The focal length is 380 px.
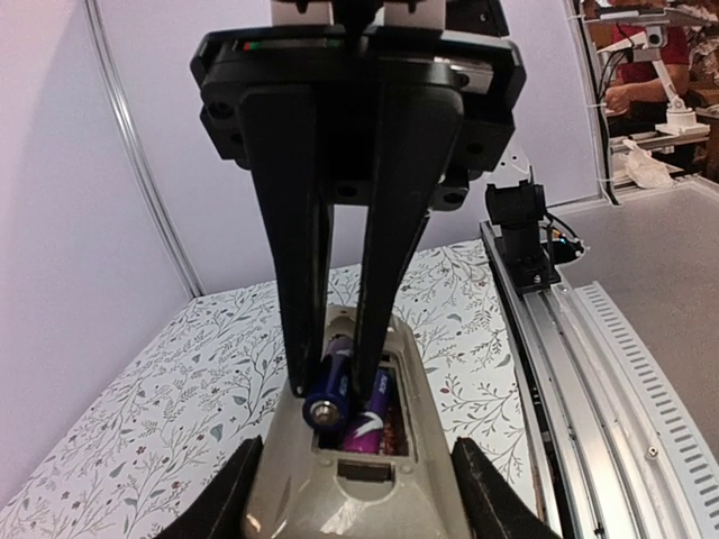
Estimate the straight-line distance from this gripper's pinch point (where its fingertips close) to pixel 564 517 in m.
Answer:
0.240

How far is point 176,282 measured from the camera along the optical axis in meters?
0.917

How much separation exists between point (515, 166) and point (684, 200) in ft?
1.496

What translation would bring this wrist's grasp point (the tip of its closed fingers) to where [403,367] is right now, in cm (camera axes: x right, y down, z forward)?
(1.5, -1.8, 2.7)

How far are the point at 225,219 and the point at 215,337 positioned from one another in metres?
0.319

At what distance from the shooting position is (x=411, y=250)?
0.089 meters

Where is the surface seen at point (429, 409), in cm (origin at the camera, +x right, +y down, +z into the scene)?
(2.1, 4.2, 10.4)

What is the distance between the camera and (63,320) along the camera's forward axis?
22.34 inches

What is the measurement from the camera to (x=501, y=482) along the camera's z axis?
0.069 m

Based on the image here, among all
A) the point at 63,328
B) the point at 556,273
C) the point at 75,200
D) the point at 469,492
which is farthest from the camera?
the point at 75,200

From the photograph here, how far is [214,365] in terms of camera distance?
0.582 meters

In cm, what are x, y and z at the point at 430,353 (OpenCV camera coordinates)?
(9.1, 10.8, 45.4)

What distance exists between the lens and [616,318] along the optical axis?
0.381 meters

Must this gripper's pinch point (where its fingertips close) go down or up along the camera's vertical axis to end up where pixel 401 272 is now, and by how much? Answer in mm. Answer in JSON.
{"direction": "up", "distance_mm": 50}

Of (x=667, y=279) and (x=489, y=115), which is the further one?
(x=667, y=279)

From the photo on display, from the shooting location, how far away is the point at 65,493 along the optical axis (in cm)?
35.5

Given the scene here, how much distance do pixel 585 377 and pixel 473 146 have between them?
1.053 feet

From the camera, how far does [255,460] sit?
8.6cm

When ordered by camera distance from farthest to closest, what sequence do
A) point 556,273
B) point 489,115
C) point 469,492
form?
point 556,273 → point 489,115 → point 469,492

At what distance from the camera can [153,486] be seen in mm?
355

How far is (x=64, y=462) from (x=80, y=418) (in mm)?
118

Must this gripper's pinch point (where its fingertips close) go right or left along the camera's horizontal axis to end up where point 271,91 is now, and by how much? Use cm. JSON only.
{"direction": "left", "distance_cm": 2.2}

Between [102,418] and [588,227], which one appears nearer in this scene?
[102,418]

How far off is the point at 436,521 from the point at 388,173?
7.6 cm

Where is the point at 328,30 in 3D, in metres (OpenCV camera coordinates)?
(-0.008, -0.067, 0.095)

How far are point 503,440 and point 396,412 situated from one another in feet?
0.854

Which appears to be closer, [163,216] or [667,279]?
[667,279]
